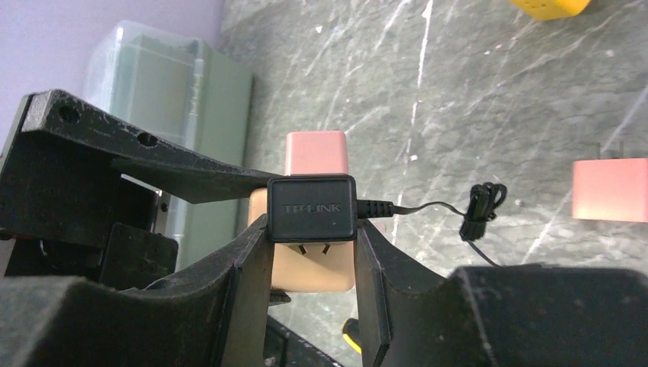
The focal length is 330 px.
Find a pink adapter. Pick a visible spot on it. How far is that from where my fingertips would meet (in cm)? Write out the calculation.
Where the fingertips would meet: at (317, 223), depth ≈ 14.9 cm
Pink adapter: at (610, 190), depth ≈ 22.2 cm
Forward = object depth - fingertip depth = 22.2 - 14.9 = 7.3 cm
Right of the fingertips ≈ 19.5 cm
Down from the fingertips ≈ -1.3 cm
Distance = sqrt(forward^2 + right^2 + down^2) = sqrt(7.3^2 + 19.5^2 + (-1.3)^2) = 20.9 cm
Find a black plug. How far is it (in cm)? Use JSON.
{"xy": [311, 208], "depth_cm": 12.7}
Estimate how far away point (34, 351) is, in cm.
3.1
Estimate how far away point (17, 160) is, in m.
0.132
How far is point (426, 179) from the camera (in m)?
0.345
